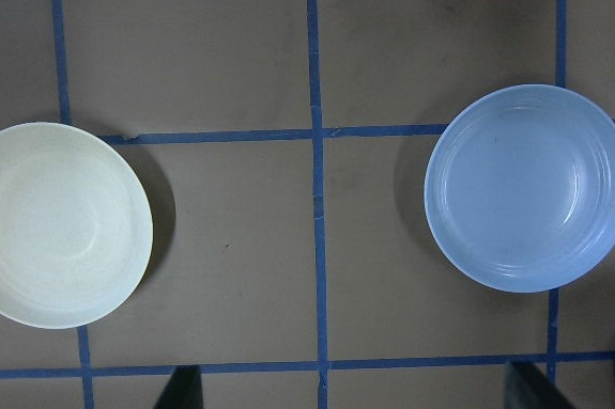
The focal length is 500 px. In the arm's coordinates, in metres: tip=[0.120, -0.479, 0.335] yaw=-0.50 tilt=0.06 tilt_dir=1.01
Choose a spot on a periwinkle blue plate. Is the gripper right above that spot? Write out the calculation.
Periwinkle blue plate: at (527, 188)
Spot straight below the gripper: (325, 234)
Offset right in the image ≈ 0.202 m
Offset up in the image ≈ 0.043 m
Image right, in the arm's axes = (cos(yaw), sin(yaw)) = (cos(-0.50), sin(-0.50)) = (0.878, -0.479)
Image up, in the arm's axes = (-sin(yaw), cos(yaw)) = (0.479, 0.878)
Move = offset right * image right + offset up * image up = 0.202 * (0.878, -0.479) + 0.043 * (0.479, 0.878) = (0.198, -0.059) m
Goal = tip + move = (0.120, -0.479) + (0.198, -0.059) = (0.318, -0.538) m
Distance to move = sqrt(0.198^2 + (-0.059)^2) = 0.207 m
Lined up (within 0.02 m)? 0.207 >= 0.02, so no
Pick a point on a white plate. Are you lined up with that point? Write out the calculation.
White plate: at (56, 223)
Spot straight below the gripper: (325, 234)
Offset right in the image ≈ -0.269 m
Offset up in the image ≈ 0.017 m
Image right, in the arm's axes = (cos(yaw), sin(yaw)) = (cos(-0.50), sin(-0.50)) = (0.878, -0.479)
Image up, in the arm's axes = (-sin(yaw), cos(yaw)) = (0.479, 0.878)
Move = offset right * image right + offset up * image up = -0.269 * (0.878, -0.479) + 0.017 * (0.479, 0.878) = (-0.228, 0.144) m
Goal = tip + move = (0.120, -0.479) + (-0.228, 0.144) = (-0.108, -0.335) m
Distance to move = sqrt((-0.228)^2 + 0.144^2) = 0.270 m
Lined up (within 0.02 m)? 0.270 >= 0.02, so no
